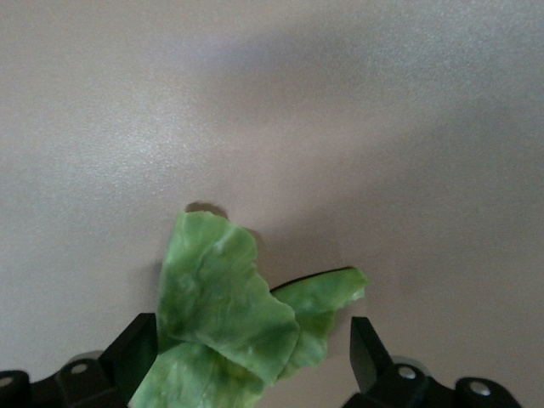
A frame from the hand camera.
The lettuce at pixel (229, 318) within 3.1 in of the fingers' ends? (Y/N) Y
